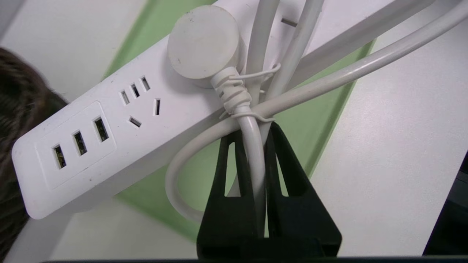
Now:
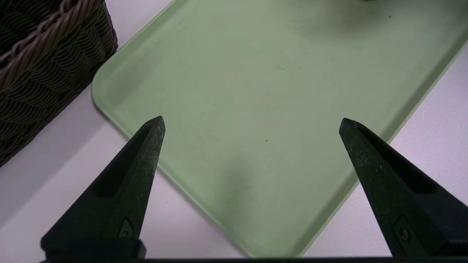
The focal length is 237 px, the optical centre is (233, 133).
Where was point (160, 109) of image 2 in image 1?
hidden
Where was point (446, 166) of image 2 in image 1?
[378, 153]
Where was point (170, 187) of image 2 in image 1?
[161, 224]
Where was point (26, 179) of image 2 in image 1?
[41, 246]
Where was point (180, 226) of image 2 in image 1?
[177, 253]
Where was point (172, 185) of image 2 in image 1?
[162, 222]
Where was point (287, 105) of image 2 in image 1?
hidden
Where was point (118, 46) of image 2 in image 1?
hidden
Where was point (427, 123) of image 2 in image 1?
[358, 119]
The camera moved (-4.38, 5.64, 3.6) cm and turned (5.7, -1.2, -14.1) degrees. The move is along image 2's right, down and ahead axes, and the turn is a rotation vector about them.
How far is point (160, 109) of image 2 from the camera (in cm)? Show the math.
Same point in image 1: hidden, so can't triangulate
Estimated depth ~ 24.5 cm
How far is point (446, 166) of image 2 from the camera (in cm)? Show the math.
Same point in image 1: (378, 153)
Lens distortion: small
With the camera's turn undone = (378, 153) rotated by (-5.7, 1.2, 14.1) degrees = (375, 214)
Shift in x = 375 - 446 = -71 px
Pixels from centre = 375 - 233 = 142 px
Depth = (focal length * move right - pixels from centre * move ahead) / shift = (237 * (-4.38) - 142 * 3.6) / (-71) = (-1038.06 - 511.2) / (-71) = -1549.26 / (-71) = 21.8 cm
